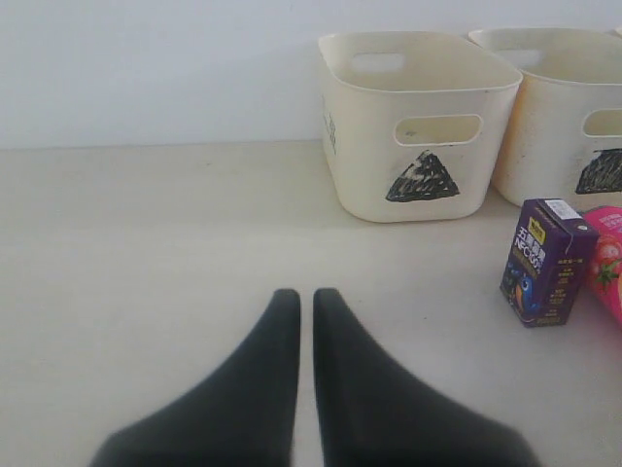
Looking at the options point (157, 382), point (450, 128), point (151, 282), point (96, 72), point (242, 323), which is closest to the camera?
point (157, 382)

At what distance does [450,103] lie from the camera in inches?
16.44

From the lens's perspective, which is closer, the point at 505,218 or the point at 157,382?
the point at 157,382

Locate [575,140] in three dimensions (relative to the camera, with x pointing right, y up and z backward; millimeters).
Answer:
(253, 68, -458)

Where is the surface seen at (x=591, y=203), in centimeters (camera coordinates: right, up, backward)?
(29.3, 0.8, -50.1)

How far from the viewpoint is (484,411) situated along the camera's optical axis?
0.31 meters

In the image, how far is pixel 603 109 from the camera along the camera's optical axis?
0.44 metres

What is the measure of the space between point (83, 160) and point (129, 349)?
14.66 inches

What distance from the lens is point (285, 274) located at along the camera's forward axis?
43.3 centimetres

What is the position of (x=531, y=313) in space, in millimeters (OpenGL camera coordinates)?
(170, -78, -369)

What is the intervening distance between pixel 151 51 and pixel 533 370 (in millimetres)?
553

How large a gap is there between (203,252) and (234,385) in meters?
0.40

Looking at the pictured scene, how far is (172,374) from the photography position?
34.2cm

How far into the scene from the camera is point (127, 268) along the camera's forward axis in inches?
17.55

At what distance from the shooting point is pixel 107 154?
2.167 feet

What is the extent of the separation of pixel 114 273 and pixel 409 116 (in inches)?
11.88

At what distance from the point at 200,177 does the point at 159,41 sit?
0.18 meters

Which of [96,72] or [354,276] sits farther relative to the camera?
[96,72]

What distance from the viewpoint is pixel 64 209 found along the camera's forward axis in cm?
53.7

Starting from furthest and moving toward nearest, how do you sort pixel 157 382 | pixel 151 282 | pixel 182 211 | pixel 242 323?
pixel 182 211, pixel 151 282, pixel 242 323, pixel 157 382

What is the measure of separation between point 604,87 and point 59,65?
0.61 metres

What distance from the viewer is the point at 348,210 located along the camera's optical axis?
0.51 metres

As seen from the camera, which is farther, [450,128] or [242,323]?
[450,128]
